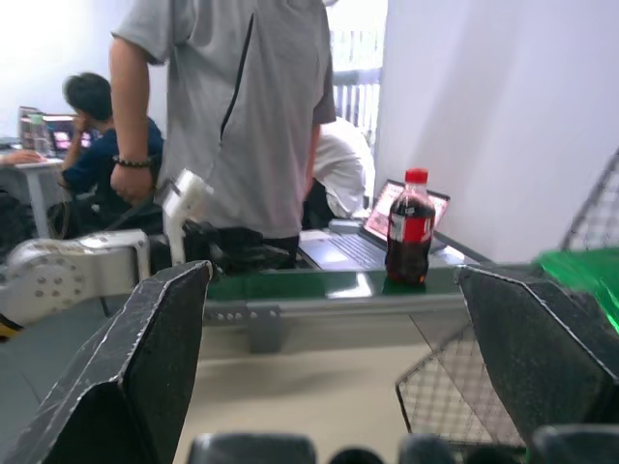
The spot at x=418, y=187 is it farther from camera than the spot at x=128, y=130? Answer: No.
Determine the distance from the spot at x=124, y=348 to the spot at x=127, y=192. Reply in plain English. Answer: I'd say 80.7 centimetres.
The spot at x=530, y=413 — depth? Reply in plain English. Answer: About 7.4 centimetres.
What's the depth to the spot at x=419, y=263? Reply in plain English. Answer: Depth: 54.6 centimetres.
Which of the spot at x=124, y=348 or the spot at x=127, y=192 is the shorter distance from the camera? Reply in plain English. Answer: It looks like the spot at x=124, y=348 is nearer.
Depth reading at the spot at x=423, y=249? Reply in plain English. Answer: It's roughly 54.7 centimetres from the lens.
